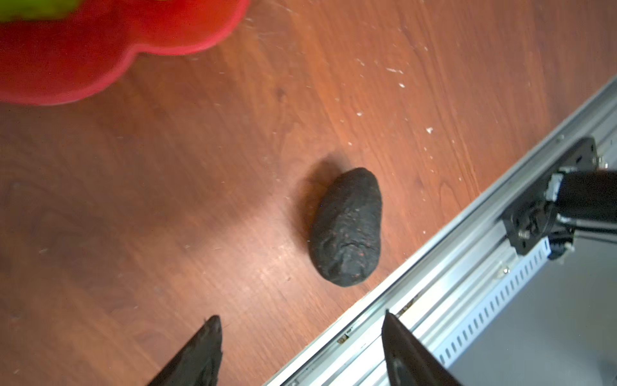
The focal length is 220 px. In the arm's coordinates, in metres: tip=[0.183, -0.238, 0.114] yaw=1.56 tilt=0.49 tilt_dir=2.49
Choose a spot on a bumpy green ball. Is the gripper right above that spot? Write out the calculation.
Bumpy green ball: pixel (46, 12)
Going straight down, the gripper lands at: (265, 249)
Error right in the picture ≈ -0.131 m
Error up in the picture ≈ 0.152 m
Picture right, in the arm's axes = (cos(yaw), sin(yaw)) = (cos(1.56), sin(1.56)) = (0.011, 1.000)
Picture up, in the arm's axes = (-sin(yaw), cos(yaw)) = (-1.000, 0.011)
Move = error right * picture right + error up * picture up = -0.131 * (0.011, 1.000) + 0.152 * (-1.000, 0.011) = (-0.153, -0.129) m
New position = tip + move = (0.183, -0.238) + (-0.153, -0.129) = (0.030, -0.367) m
Distance to move = sqrt((-0.153)^2 + (-0.129)^2) = 0.200 m
Lined up (within 0.02 m)? 0.200 >= 0.02, so no
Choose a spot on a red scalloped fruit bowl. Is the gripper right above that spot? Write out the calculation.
Red scalloped fruit bowl: pixel (65, 58)
Going straight down, the gripper lands at: (265, 249)
Error right in the picture ≈ -0.114 m
Error up in the picture ≈ 0.122 m
Picture right, in the arm's axes = (cos(yaw), sin(yaw)) = (cos(1.56), sin(1.56)) = (0.011, 1.000)
Picture up, in the arm's axes = (-sin(yaw), cos(yaw)) = (-1.000, 0.011)
Move = error right * picture right + error up * picture up = -0.114 * (0.011, 1.000) + 0.122 * (-1.000, 0.011) = (-0.123, -0.113) m
New position = tip + move = (0.183, -0.238) + (-0.123, -0.113) = (0.060, -0.351) m
Distance to move = sqrt((-0.123)^2 + (-0.113)^2) = 0.167 m
Lined up (within 0.02 m)? 0.167 >= 0.02, so no
